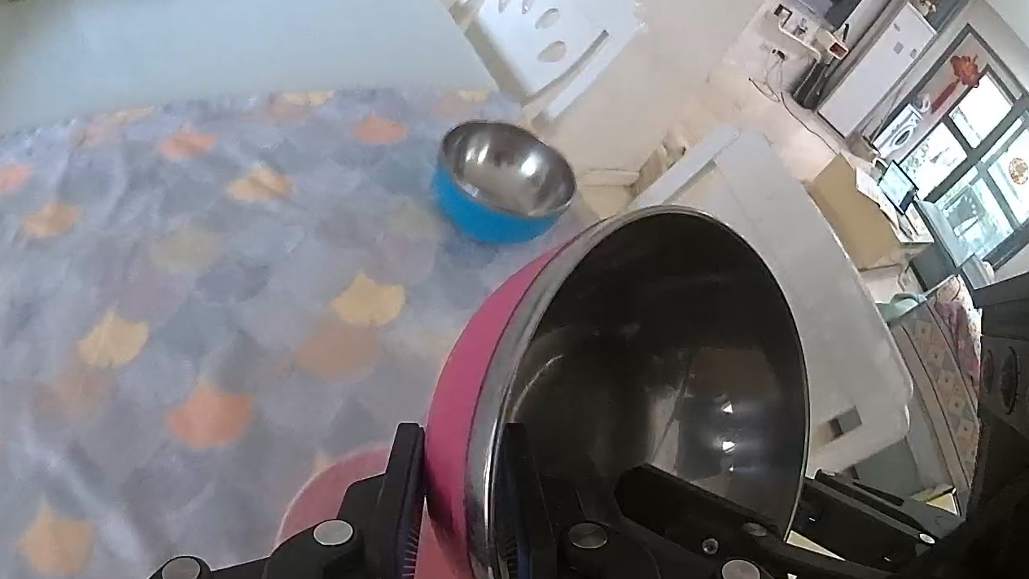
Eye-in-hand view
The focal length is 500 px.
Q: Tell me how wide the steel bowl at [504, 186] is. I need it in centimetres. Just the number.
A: 11.3
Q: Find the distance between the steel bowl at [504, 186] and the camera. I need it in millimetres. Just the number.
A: 428
